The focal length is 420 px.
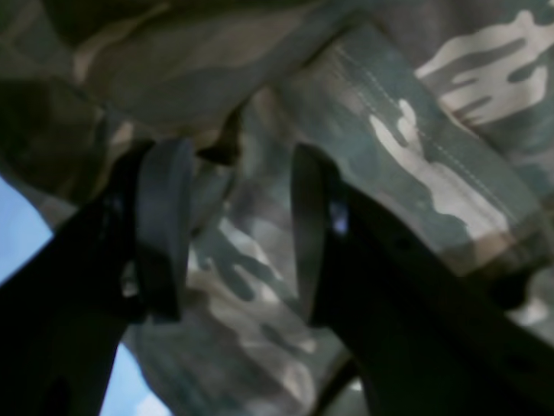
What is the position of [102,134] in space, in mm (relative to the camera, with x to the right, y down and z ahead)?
(-63, -27, 145)

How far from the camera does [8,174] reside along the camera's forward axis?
0.467ft

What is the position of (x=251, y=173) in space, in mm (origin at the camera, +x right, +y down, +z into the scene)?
(-10, -13, 155)

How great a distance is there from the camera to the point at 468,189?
0.561 feet

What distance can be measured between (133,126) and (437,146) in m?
0.114

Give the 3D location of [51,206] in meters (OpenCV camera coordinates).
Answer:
(-0.084, -0.001, 0.148)

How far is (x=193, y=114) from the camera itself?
0.151 meters

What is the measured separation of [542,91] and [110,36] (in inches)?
6.10

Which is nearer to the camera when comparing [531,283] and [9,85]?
[9,85]

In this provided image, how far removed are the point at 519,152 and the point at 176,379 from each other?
6.55 inches

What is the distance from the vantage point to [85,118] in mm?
143

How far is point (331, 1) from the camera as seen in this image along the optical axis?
0.145 meters

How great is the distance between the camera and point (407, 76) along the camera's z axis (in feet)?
0.515

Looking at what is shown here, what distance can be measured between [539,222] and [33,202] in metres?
0.199

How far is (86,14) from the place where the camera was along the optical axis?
0.134 m

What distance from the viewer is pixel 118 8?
0.441 feet

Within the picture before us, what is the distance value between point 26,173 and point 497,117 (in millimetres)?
174

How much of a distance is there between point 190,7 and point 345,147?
0.236ft

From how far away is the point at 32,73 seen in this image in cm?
13.4
